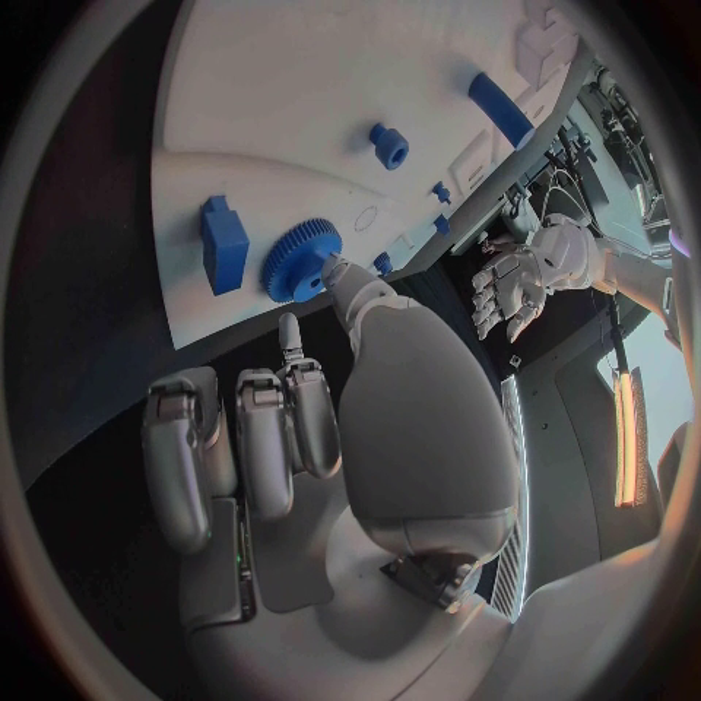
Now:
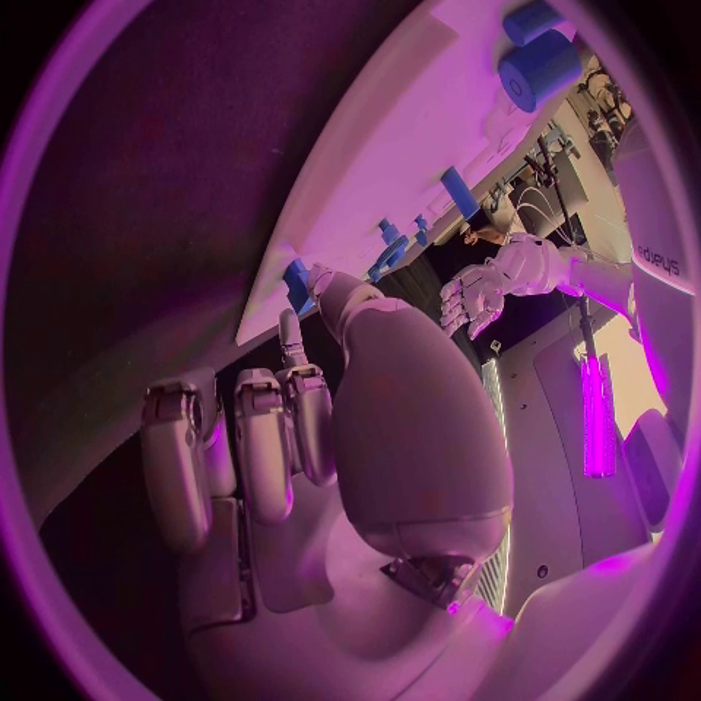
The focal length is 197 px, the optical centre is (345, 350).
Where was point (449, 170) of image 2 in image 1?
[480, 75]
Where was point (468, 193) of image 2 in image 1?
[512, 107]
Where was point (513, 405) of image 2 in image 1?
[534, 424]
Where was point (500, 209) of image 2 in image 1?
[519, 216]
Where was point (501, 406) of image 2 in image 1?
[521, 426]
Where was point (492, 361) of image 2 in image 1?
[512, 377]
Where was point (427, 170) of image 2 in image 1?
[447, 49]
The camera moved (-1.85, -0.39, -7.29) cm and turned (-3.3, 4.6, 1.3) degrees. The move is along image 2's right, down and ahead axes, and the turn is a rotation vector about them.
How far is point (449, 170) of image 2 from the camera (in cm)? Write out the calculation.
Match in image 1: (480, 75)
Lens distortion: too large to triangulate
Estimated depth ≈ 12.1 cm
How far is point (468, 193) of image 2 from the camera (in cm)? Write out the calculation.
Match in image 1: (512, 107)
Lens distortion: too large to triangulate
Estimated depth ≈ 12.1 cm
